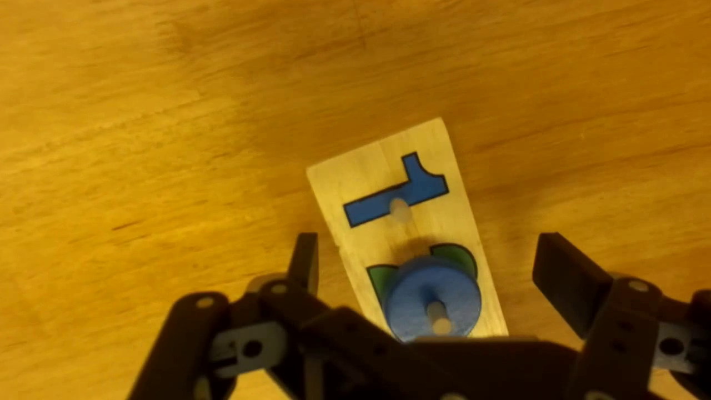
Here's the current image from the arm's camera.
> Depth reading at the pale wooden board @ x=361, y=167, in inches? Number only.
6.1
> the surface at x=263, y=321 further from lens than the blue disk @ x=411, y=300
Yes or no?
no
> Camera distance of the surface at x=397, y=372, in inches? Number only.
3.0
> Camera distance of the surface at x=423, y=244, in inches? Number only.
6.5
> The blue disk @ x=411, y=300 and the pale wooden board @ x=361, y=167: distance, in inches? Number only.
2.1
